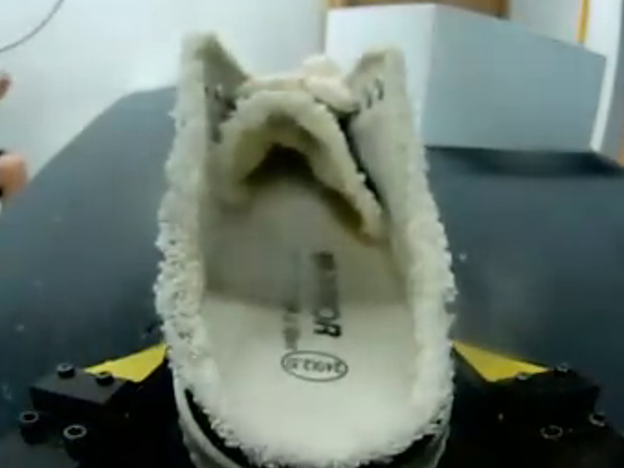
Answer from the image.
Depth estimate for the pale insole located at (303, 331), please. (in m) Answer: 0.112 metres.
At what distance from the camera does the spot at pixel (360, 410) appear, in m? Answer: 0.085 metres.
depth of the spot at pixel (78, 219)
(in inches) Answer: 8.3 inches.
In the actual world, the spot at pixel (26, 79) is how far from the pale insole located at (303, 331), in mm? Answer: 1793 millimetres.
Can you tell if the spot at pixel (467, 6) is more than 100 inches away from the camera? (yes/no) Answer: No.
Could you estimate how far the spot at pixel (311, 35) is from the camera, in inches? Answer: 55.3 inches.
